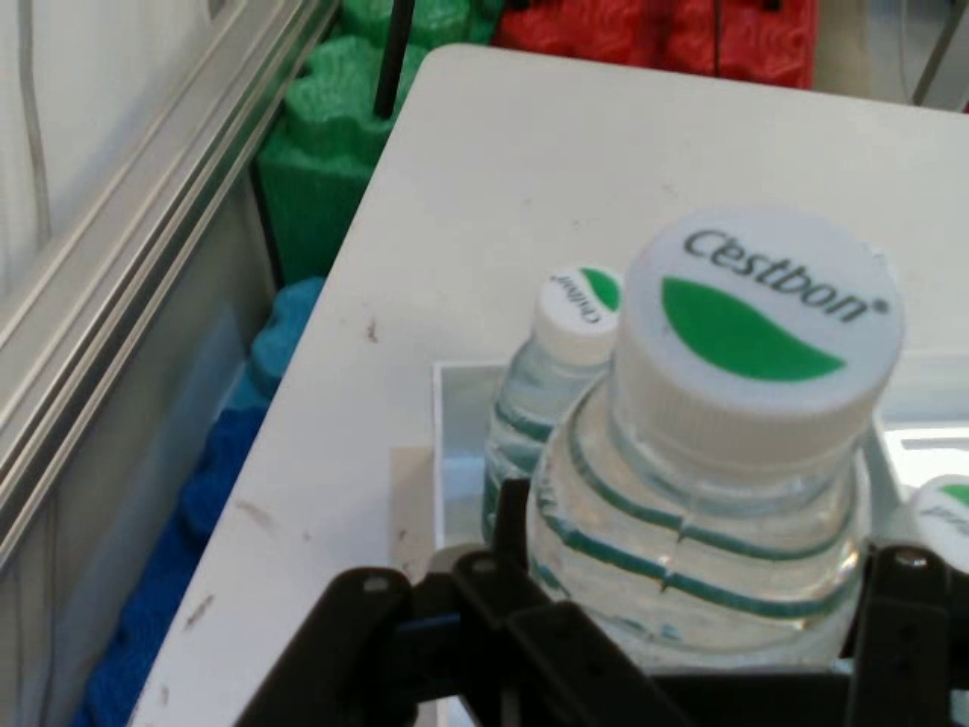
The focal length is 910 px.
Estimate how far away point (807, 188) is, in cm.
61.4
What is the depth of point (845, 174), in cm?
62.4
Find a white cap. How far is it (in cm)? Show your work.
Pixel: (577, 318)
Opposite edges: (570, 363), (581, 267)
Size in the image = sqrt((581 - 570)^2 + (363 - 267)^2) = 97 px
Physical size: about 3.1 cm
Depth = focal length * physical size / size in the image = 910 * 3.1 / 97 = 29.1 cm
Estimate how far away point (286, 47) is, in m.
0.740
